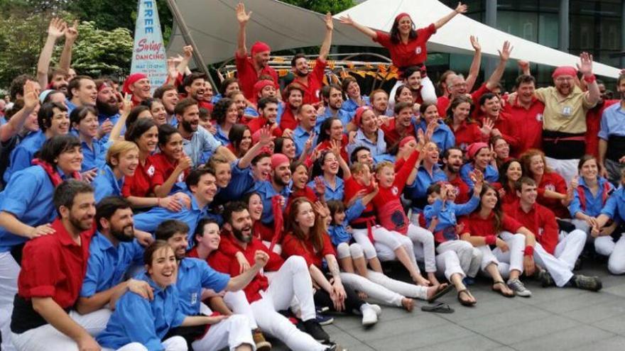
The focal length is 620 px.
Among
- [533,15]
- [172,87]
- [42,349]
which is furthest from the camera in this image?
[533,15]

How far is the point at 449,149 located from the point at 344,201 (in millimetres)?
1386

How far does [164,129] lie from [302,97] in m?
2.66

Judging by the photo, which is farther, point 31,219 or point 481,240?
point 481,240

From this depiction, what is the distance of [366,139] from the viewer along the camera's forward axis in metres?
6.93

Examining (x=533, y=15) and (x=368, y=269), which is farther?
(x=533, y=15)

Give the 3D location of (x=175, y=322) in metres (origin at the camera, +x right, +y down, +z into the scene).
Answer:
(-0.87, 0.94, 3.97)

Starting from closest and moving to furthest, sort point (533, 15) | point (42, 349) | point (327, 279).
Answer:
point (42, 349), point (327, 279), point (533, 15)

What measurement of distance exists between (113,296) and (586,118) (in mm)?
5802

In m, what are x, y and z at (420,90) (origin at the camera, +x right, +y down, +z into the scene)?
(1.40, -1.10, 8.06)

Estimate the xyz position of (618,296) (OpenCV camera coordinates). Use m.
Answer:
(2.76, 1.09, 5.61)

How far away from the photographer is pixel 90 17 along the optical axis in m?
27.6

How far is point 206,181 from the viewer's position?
4758mm

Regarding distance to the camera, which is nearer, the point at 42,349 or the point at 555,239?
the point at 42,349

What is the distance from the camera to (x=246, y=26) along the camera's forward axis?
40.5ft

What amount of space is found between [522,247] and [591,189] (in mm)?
1289

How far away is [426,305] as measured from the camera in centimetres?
535

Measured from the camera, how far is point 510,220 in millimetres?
6105

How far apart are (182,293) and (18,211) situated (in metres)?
1.14

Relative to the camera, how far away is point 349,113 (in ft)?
24.8

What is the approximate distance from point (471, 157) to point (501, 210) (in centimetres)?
71

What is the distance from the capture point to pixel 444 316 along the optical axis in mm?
5113

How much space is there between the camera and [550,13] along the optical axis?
78.9 ft
